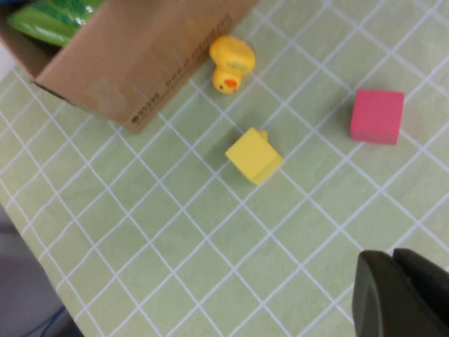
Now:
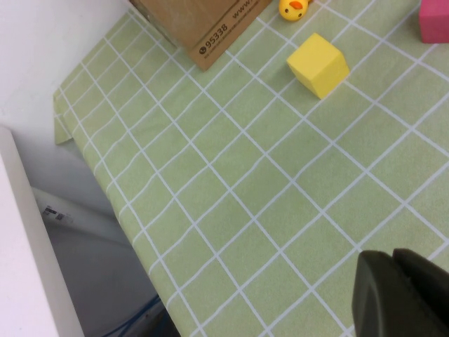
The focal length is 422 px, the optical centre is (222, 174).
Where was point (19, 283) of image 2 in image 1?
out of view
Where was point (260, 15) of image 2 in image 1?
[192, 77]
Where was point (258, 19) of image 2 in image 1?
[190, 81]
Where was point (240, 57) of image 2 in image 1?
[175, 124]
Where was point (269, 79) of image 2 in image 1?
[206, 154]
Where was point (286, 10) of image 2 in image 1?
[221, 87]
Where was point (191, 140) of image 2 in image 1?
[128, 212]
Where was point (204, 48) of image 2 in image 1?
[136, 117]
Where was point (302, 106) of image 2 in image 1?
[240, 189]
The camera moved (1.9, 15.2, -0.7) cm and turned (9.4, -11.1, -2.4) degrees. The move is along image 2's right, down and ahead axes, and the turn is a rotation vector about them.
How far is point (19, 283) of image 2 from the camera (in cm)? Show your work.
In image 1: out of view, so can't triangulate
Depth ≈ 47.3 cm
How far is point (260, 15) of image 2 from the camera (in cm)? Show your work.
In image 1: (192, 77)
Lens distortion: small
With the camera's turn undone = (192, 77) rotated by (-9.4, 11.1, 2.4) degrees = (277, 148)
Shift in y = 148 - 15 = 133 px
Pixels from centre = 148 - 174 = -26 px
Depth = (focal length · move down - pixels from centre · move ahead) / shift = (422 · 15.2 - (-26) · (-0.7)) / 133 = (6414.4 - 18.2) / 133 = 6396.2 / 133 = 48.1 cm
